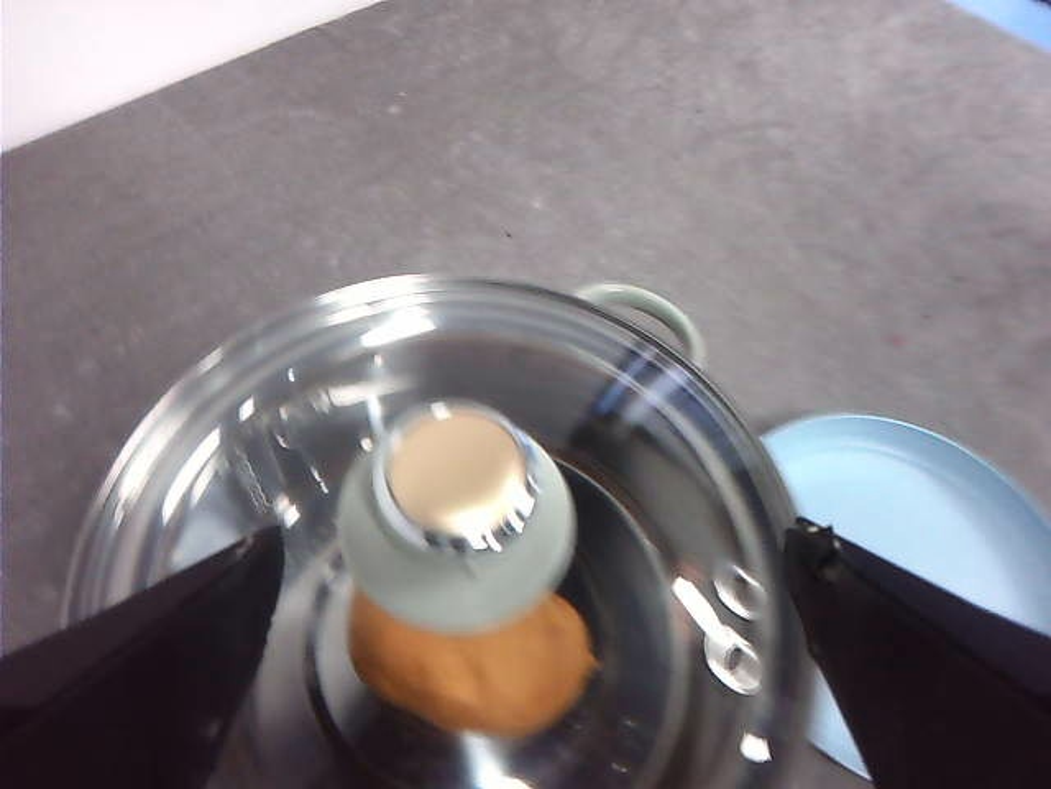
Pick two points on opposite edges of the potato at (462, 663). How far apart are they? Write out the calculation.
True span: about 9.4 cm
Opposite edges: (354, 662), (592, 666)
Apparent span = sqrt((592 - 354)^2 + (666 - 662)^2) = 238 px
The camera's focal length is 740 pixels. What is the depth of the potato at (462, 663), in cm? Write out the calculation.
Depth = focal length * true span / apparent span = 740 * 9.4 / 238 = 29.2 cm
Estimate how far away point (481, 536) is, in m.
0.205
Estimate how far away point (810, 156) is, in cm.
60.7
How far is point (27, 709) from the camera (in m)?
0.074
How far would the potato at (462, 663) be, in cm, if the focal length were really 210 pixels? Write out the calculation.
Depth = focal length * true span / apparent span = 210 * 9.4 / 238 = 8.3 cm
